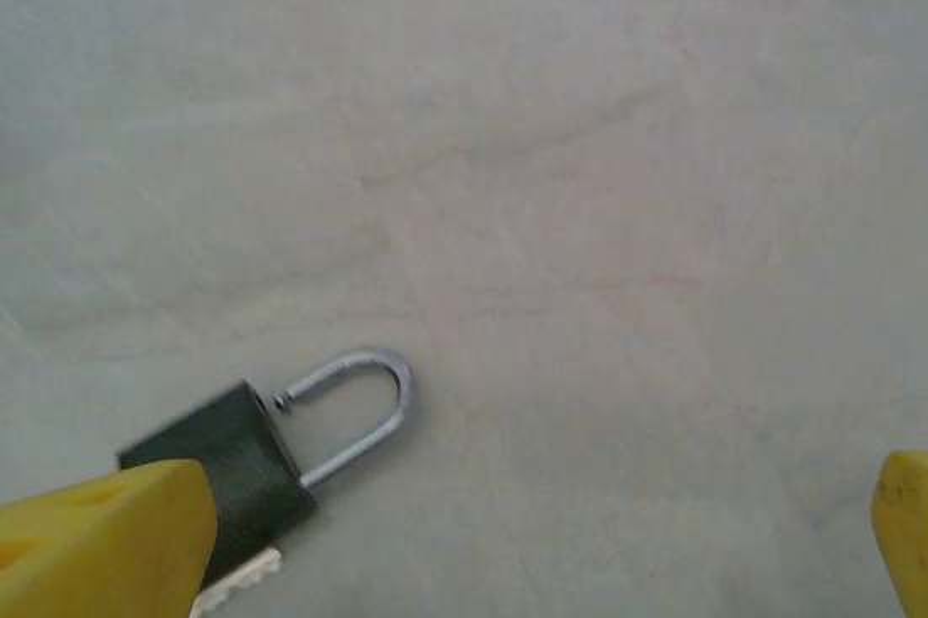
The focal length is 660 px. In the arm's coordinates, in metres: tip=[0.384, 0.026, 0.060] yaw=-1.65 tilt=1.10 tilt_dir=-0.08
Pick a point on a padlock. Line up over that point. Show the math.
Padlock: at (228, 465)
Where the gripper would land: (541, 563)
Offset right in the picture ≈ -0.062 m
Offset up in the picture ≈ 0.015 m
Picture right, in the arm's axes = (cos(yaw), sin(yaw)) = (cos(-1.65), sin(-1.65)) = (-0.079, -0.997)
Picture up, in the arm's axes = (-sin(yaw), cos(yaw)) = (0.997, -0.079)
Move = offset right · picture right + offset up · picture up = -0.062 · (-0.079, -0.997) + 0.015 · (0.997, -0.079) = (0.020, 0.061) m
Target = tip + move = (0.384, 0.026) + (0.020, 0.061) = (0.404, 0.087) m
Length of the move = √(0.020² + 0.061²) = 0.064 m
Lined up before moving (within 0.02 m)? 0.064 ≥ 0.02, so no
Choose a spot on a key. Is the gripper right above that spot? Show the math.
Key: at (238, 588)
Where the gripper would land: (541, 563)
Offset right in the picture ≈ -0.060 m
Offset up in the picture ≈ -0.005 m
Picture right, in the arm's axes = (cos(yaw), sin(yaw)) = (cos(-1.65), sin(-1.65)) = (-0.079, -0.997)
Picture up, in the arm's axes = (-sin(yaw), cos(yaw)) = (0.997, -0.079)
Move = offset right · picture right + offset up · picture up = -0.060 · (-0.079, -0.997) + (-0.005) · (0.997, -0.079) = (0.000, 0.060) m
Target = tip + move = (0.384, 0.026) + (0.000, 0.060) = (0.384, 0.086) m
Length of the move = √(0.000² + 0.060²) = 0.060 m
Lined up (within 0.02 m)? 0.060 ≥ 0.02, so no
